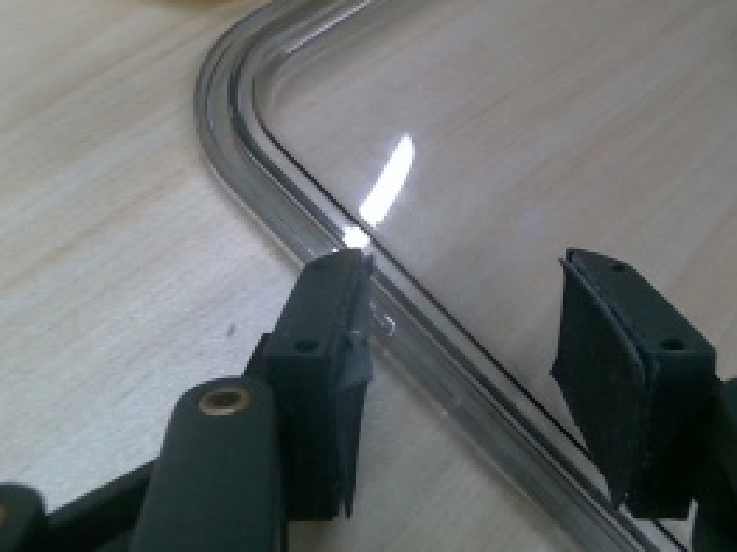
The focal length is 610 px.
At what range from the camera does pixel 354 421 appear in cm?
8.6

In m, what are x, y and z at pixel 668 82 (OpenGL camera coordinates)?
(0.082, 0.053, -0.159)

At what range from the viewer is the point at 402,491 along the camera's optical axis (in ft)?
0.348

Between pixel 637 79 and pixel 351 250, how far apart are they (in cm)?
10.8

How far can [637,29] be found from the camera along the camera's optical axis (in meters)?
0.166

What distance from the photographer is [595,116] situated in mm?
149

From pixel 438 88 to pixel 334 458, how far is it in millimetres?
98

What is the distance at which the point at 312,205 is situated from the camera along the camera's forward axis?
12.5 centimetres

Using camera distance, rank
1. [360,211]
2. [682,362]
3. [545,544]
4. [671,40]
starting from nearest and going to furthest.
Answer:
[682,362], [545,544], [360,211], [671,40]

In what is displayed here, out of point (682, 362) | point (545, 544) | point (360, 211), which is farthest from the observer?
point (360, 211)

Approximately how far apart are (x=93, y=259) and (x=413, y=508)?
72 millimetres

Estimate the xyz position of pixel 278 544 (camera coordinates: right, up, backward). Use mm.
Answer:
(-8, -23, -54)

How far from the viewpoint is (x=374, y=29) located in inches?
5.78

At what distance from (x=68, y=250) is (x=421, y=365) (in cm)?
6.8

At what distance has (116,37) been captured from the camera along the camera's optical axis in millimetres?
132

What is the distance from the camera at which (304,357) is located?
0.233 feet

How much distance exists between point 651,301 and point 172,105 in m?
0.101

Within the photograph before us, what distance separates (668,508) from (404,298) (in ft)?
0.200

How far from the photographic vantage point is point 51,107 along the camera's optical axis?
0.123 meters

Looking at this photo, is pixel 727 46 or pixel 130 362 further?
pixel 727 46

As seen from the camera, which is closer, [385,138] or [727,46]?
[385,138]

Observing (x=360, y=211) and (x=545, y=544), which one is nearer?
(x=545, y=544)

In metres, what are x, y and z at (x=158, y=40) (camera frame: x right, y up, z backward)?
(-0.046, 0.051, -0.134)
